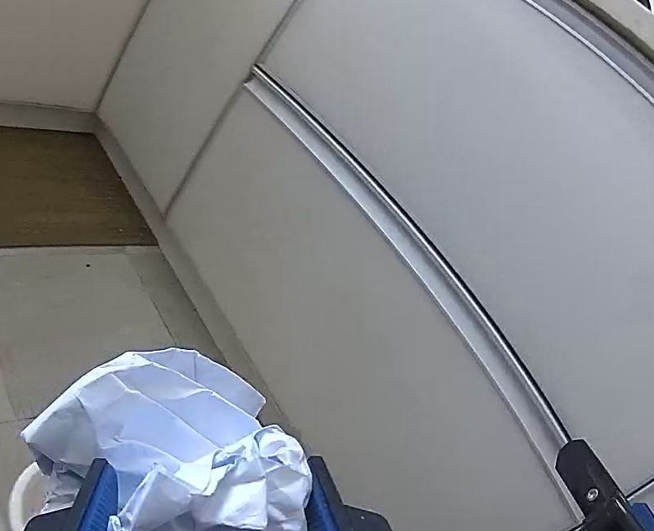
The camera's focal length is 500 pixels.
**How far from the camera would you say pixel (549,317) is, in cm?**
About 48.3 cm.

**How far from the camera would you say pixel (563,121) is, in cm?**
About 47.2 cm.

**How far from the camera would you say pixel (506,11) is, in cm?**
About 49.8 cm.

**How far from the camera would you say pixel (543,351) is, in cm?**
About 48.7 cm.

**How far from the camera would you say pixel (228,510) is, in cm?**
About 8.3 cm.

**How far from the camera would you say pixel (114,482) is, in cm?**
About 9.7 cm.

